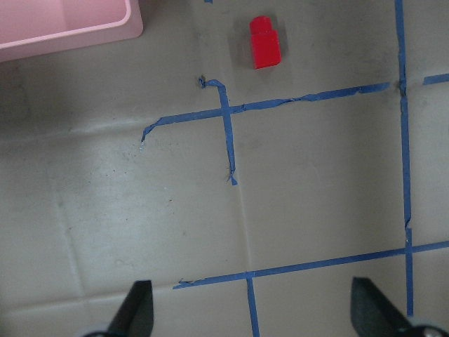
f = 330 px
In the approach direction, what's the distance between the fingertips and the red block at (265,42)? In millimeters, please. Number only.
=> 250
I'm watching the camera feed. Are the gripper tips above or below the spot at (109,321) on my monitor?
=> above
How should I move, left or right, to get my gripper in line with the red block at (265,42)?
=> right
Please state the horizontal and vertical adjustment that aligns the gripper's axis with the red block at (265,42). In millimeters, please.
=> 34 right, 181 up
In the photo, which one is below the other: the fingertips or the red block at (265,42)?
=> the fingertips
